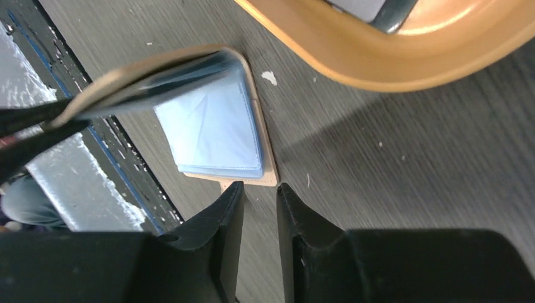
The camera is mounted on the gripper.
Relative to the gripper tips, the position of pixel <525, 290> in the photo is lower.
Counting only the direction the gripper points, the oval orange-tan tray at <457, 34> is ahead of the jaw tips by 0.005 m.
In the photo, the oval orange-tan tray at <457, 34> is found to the right of the gripper.
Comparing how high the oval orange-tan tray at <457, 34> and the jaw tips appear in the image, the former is higher.
